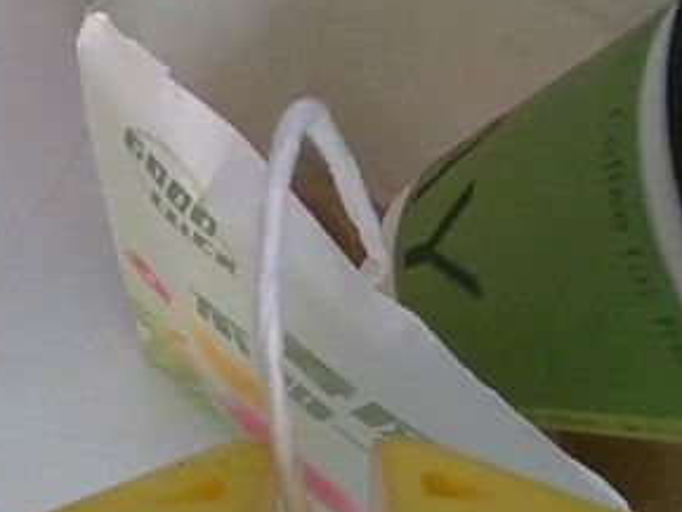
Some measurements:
- need distance the takeout coffee at (567, 286) to the point at (105, 114)
A: 5.4 inches
B: 3.8 inches
- B: 3.8 inches
- Distance from camera to the takeout coffee at (567, 286): does it exceed 10 inches?
A: No
B: Yes
- A: No
- The point at (421, 100) is less than 30 inches from camera, true?
A: Yes
B: No
- A: Yes
- From where this photo was taken, how far away is the point at (676, 286)?
A: 1.3 inches
B: 2.6 inches
C: 5.2 inches
D: 10.3 inches
- C: 5.2 inches
- Which has the larger distance to the camera, the point at (86, 281) or the point at (449, 156)?
A: the point at (449, 156)
B: the point at (86, 281)
- B: the point at (86, 281)
- Which has the lower depth value, the point at (105, 114) or the point at (643, 489)?
A: the point at (105, 114)
B: the point at (643, 489)
- A: the point at (105, 114)
- From this vantage point, how far off is the point at (100, 364)?
A: 15.9 inches
B: 33.5 inches
- A: 15.9 inches
- Estimate, in the real 3D scene, the distance from the point at (100, 364) to the point at (86, 281).
A: 0.3 inches
B: 1.5 inches
C: 0.1 inches
D: 0.7 inches
- B: 1.5 inches
